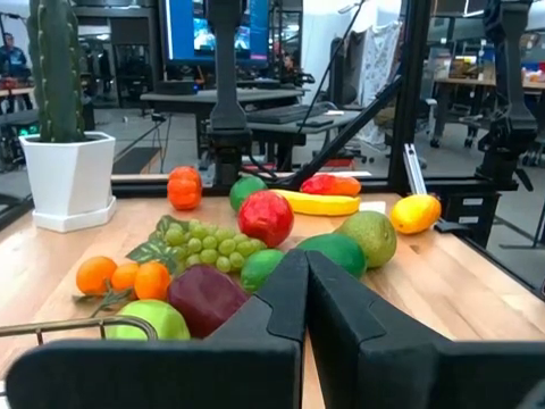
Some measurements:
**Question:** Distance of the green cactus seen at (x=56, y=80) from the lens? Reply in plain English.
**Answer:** Depth: 52.8 cm.

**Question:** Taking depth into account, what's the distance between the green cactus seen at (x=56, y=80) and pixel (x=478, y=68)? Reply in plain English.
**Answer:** roughly 548.1 cm

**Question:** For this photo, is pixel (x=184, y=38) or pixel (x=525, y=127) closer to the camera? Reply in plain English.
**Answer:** Pixel (x=525, y=127), it seems.

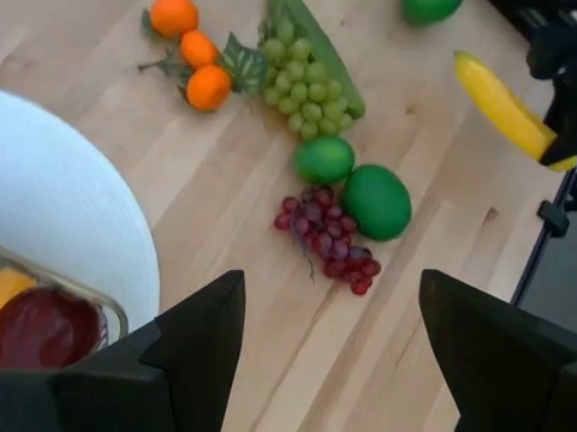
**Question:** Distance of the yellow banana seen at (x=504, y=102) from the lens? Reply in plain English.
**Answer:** Depth: 41.7 cm.

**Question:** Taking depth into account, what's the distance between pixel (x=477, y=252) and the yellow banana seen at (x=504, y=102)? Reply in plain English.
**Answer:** roughly 18.6 cm

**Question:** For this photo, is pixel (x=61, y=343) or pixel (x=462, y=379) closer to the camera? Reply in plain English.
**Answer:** Pixel (x=462, y=379), it seems.

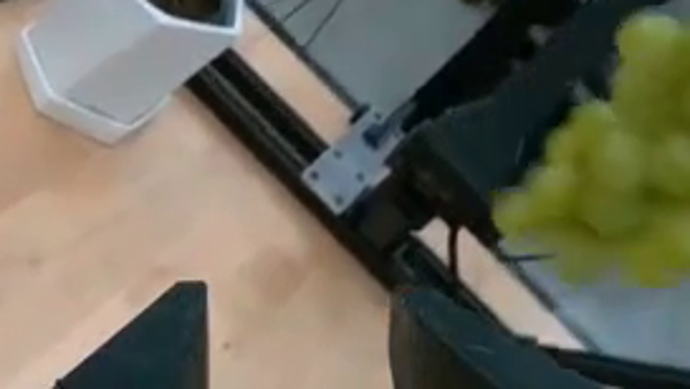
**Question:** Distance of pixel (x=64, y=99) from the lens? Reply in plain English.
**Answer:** Depth: 60.6 cm.

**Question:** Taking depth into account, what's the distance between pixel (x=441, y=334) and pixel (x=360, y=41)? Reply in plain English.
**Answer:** roughly 295.1 cm

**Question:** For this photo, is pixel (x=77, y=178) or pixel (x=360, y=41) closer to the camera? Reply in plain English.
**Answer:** Pixel (x=77, y=178), it seems.

